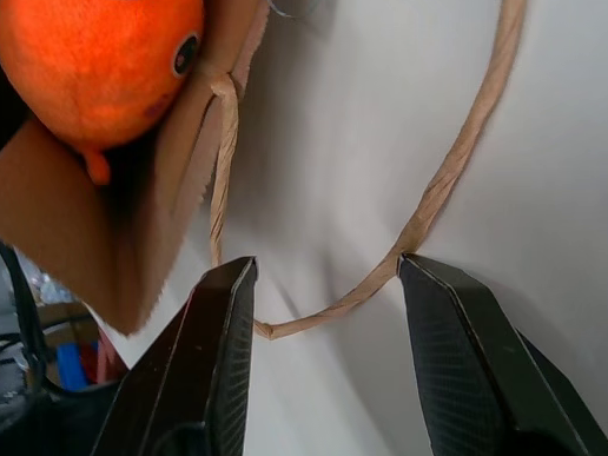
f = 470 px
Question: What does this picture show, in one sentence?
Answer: It shows a robot gripper's open fingers around a twisted brown cord attached to a brown container with an orange toy inside, against a pale surface.

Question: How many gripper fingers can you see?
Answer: Two

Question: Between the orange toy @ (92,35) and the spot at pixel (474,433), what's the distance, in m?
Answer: Approx. 0.113 m.

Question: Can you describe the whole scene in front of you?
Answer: My two dark gripper fingers are open over a pale surface, with a twisted brown paper cord running between them. At the upper left, the cord meets a brown cardboard or paper container holding a bright orange toy with an eye. Some dark cables and blurry blue and red items are visible at the lower left.

